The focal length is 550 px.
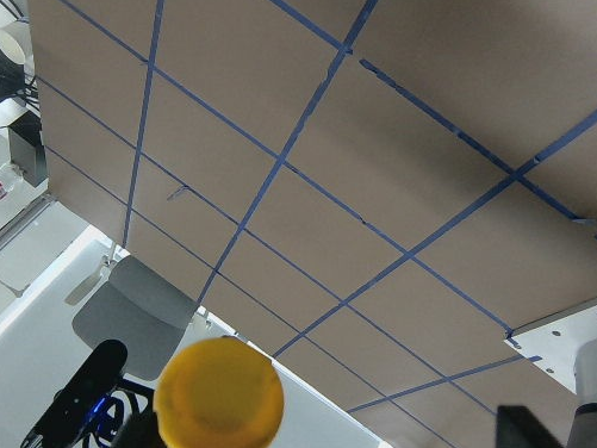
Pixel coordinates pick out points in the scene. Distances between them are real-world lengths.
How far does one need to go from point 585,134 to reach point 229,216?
2.071ft

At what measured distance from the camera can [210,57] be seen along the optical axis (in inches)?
29.13

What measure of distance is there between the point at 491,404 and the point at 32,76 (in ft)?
3.545

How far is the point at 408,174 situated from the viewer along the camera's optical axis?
2.332ft

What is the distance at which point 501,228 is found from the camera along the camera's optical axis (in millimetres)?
697

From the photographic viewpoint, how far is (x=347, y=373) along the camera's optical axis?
1261mm

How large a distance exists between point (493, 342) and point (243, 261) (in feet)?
1.630

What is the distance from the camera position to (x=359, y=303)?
3.315 feet

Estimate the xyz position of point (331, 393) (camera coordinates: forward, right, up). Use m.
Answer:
(1.411, 0.084, -0.431)

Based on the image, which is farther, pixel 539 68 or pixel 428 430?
pixel 428 430

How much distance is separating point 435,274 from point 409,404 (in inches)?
19.32

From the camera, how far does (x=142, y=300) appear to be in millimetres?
2292

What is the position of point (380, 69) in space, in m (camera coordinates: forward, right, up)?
(0.615, 0.091, 0.171)

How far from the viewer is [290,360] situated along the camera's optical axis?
138.3 cm

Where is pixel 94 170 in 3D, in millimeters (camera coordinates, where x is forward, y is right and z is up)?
(1178, -437, 114)

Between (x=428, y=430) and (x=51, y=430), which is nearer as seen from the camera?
(x=51, y=430)

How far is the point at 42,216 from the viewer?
1.428 metres

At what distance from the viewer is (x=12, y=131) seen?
128.9 centimetres

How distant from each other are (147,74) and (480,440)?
3.165ft

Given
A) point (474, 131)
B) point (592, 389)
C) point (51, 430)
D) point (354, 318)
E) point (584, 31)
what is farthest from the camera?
point (354, 318)

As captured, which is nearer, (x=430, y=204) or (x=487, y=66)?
(x=487, y=66)

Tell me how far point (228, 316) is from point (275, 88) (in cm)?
79.1

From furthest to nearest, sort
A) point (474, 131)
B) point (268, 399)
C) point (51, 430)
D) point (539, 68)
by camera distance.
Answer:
point (474, 131) → point (539, 68) → point (51, 430) → point (268, 399)
